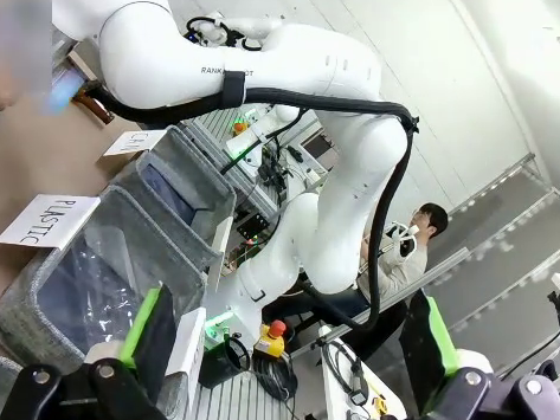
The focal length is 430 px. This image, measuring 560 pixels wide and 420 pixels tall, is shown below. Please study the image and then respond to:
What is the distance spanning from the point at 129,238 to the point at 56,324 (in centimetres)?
19.8

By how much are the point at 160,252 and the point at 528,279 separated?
3009 mm

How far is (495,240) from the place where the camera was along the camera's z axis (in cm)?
324.2

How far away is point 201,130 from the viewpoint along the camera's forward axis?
6.246ft

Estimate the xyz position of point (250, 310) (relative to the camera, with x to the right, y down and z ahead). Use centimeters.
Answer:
(-6.7, 23.3, 97.6)

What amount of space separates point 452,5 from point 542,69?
87.1 cm

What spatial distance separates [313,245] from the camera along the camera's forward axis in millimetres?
850

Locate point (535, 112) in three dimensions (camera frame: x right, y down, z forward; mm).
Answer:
(2033, -749, 2926)

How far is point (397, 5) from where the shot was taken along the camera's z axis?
289.0 centimetres

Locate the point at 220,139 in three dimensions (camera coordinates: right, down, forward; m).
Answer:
(-0.285, -0.343, 2.041)

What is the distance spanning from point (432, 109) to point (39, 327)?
3.375 m

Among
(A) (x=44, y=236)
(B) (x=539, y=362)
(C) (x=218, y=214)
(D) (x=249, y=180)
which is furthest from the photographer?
(B) (x=539, y=362)

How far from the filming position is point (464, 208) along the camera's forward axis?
145.25 inches

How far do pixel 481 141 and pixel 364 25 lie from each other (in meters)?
1.409

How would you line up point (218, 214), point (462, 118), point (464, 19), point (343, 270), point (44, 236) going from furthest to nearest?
point (462, 118)
point (464, 19)
point (218, 214)
point (343, 270)
point (44, 236)

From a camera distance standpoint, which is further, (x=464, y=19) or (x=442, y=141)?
(x=442, y=141)

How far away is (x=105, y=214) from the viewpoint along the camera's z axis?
0.610 m

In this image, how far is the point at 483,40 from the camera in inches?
116.29

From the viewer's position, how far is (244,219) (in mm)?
2164

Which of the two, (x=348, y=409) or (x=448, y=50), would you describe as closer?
(x=348, y=409)

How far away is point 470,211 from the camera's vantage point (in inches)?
142.97

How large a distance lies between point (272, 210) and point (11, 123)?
61.38 inches

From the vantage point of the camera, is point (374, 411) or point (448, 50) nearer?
point (374, 411)
